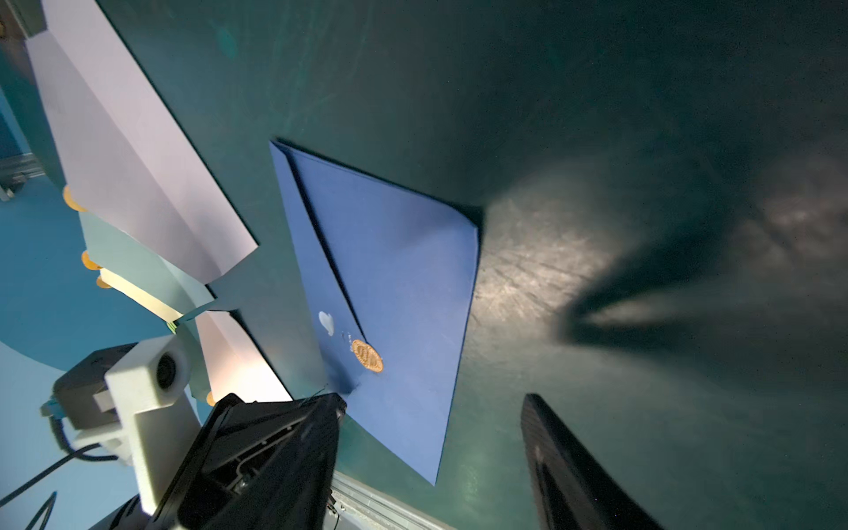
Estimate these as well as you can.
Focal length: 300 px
What's the distance from the claw tips to the gold seal @ (x=367, y=356)?
a: 4.0 in b: 10.9 in c: 6.6 in d: 2.4 in
-> a
How far would my fingertips travel in a straight line to get to the paper @ (x=403, y=283)?
a: 0.3 in b: 2.2 in c: 0.6 in d: 1.1 in
-> b
